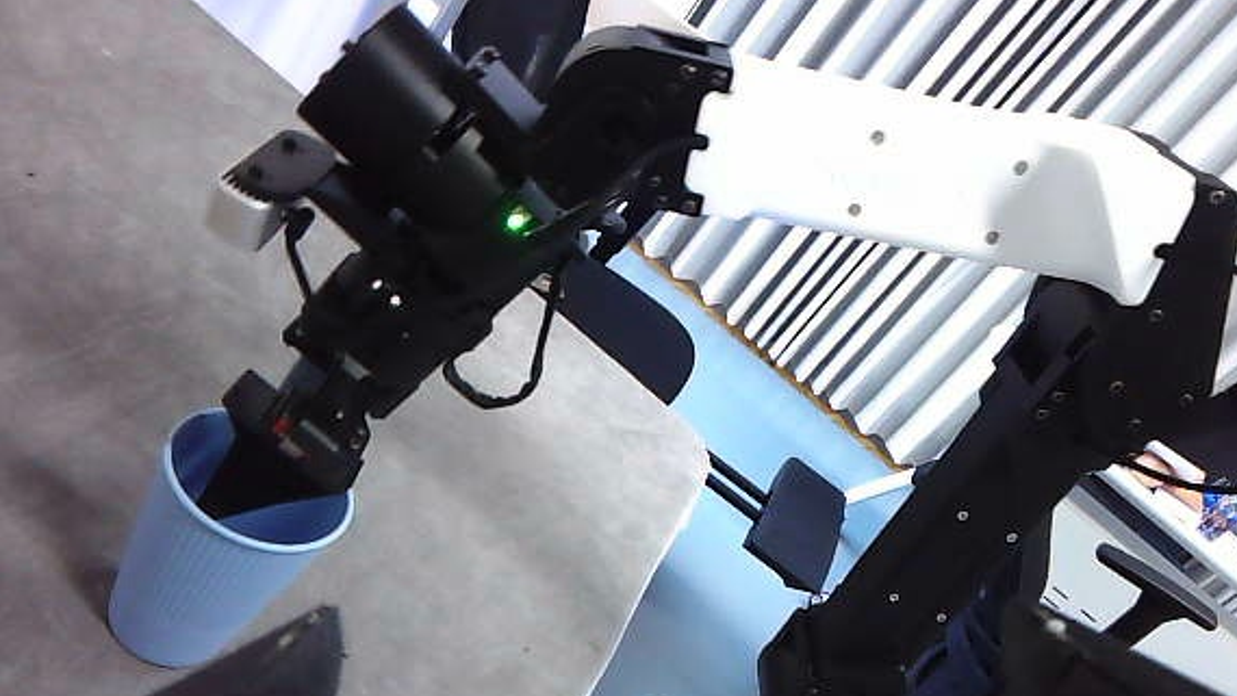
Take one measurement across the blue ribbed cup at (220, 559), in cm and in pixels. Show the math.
Actual size ≈ 6.7 cm
Edges: (142, 509), (277, 596)
Apparent size = √((277 − 142)² + (596 − 509)²) = 161 px
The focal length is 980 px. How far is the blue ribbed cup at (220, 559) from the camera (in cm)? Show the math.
Distance from the camera = focal length × actual size / apparent size = 980 × 6.7 / 161 = 40.8 cm
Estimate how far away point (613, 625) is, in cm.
69.2
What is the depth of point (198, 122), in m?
0.83
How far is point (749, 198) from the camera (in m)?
0.40
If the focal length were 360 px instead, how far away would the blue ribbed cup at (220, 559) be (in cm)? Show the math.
Distance from the camera = focal length × actual size / apparent size = 360 × 6.7 / 161 = 15.0 cm
